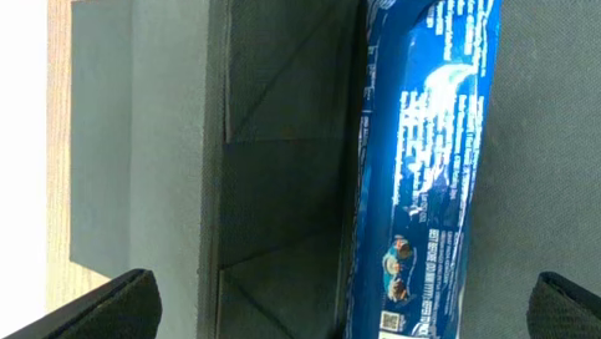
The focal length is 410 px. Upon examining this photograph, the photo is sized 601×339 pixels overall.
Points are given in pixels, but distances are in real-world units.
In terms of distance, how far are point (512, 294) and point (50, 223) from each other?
35.9cm

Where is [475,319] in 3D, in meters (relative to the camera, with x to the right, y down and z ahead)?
(0.071, 0.061, 0.160)

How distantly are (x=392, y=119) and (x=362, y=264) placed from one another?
0.172 feet

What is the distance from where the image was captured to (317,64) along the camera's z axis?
0.154m

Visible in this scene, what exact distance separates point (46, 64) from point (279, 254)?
307 mm

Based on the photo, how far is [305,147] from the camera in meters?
0.154

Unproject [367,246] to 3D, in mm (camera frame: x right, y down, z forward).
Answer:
(24, 27, 142)

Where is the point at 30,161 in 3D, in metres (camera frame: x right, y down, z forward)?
(-0.234, -0.008, 0.374)

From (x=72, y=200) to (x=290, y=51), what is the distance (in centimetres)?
26.8

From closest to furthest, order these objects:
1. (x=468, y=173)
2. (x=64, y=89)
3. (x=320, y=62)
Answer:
(x=468, y=173), (x=320, y=62), (x=64, y=89)

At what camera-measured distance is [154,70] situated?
204 millimetres

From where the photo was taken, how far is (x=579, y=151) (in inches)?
5.27

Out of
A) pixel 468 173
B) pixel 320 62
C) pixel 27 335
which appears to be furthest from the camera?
pixel 320 62

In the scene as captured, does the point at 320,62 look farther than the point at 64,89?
No

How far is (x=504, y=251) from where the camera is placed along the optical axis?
0.151 metres

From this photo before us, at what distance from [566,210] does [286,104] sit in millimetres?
108

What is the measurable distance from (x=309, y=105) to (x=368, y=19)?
3.9 centimetres

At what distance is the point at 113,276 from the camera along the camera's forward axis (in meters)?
0.308

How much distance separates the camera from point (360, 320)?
0.146 metres

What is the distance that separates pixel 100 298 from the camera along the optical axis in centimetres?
8.2

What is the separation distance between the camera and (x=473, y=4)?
12.3cm

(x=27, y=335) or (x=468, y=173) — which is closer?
(x=27, y=335)

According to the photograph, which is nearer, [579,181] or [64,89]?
[579,181]
